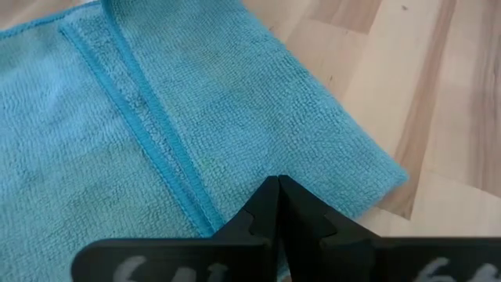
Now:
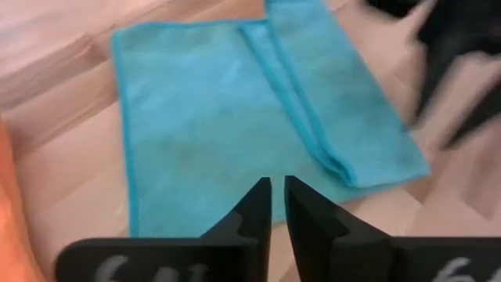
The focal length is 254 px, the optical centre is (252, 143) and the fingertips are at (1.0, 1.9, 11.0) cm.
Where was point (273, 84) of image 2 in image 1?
[116, 103]
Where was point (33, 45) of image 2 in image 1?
out of view
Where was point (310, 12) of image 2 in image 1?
out of view
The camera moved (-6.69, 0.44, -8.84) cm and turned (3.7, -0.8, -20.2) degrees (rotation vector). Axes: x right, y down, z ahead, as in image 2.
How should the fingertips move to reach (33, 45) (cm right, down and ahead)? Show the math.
Same point in image 1: out of view, so can't triangulate
Estimated depth ≈ 22.1 cm
Right of the camera ≈ -19.3 cm
Down from the camera ≈ -8.7 cm
From the fingertips = (right, down, depth) − fingertips = (-19.3, -8.7, 22.1) − (1.0, 1.9, 11.0) = (-20.3, -10.6, 11.1) cm
If I closed now, would that point be between the fingertips? no
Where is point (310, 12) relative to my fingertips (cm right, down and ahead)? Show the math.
Same point in image 1: out of view, so can't triangulate
Estimated depth ≈ 28.2 cm
Right of the camera = (x − centre x) × depth / focal length = (310 − 252) × 28.2 / 254 = 6.4 cm
Down from the camera = (y − centre y) × depth / focal length = (12 − 143) × 28.2 / 254 = -14.5 cm
From the fingertips = (right, down, depth) − fingertips = (6.4, -14.5, 28.2) − (1.0, 1.9, 11.0) = (5.4, -16.4, 17.2) cm
If I closed now, would that point be between the fingertips? no
